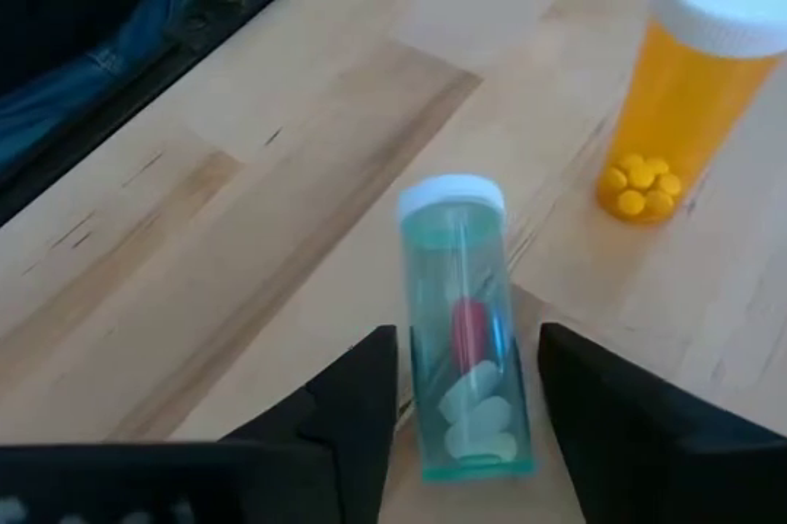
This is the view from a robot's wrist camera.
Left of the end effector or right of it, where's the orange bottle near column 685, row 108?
I'm going with right.

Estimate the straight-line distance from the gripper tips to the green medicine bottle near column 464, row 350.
approx 1.5cm

